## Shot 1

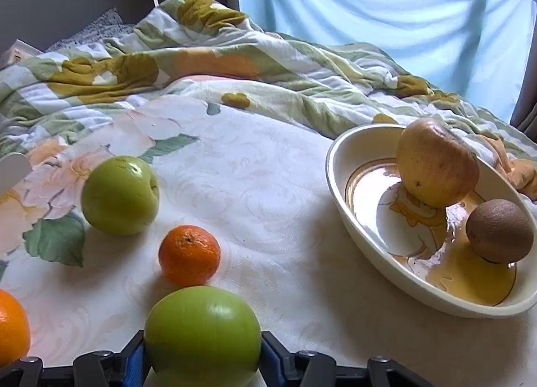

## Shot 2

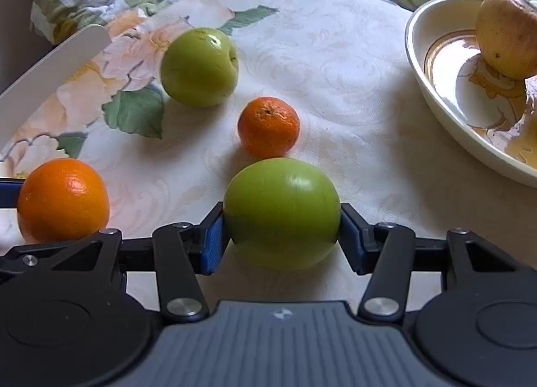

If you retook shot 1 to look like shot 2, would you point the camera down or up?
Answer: down
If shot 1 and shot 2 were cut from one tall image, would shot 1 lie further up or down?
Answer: up
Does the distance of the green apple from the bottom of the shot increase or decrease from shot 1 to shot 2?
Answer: increase
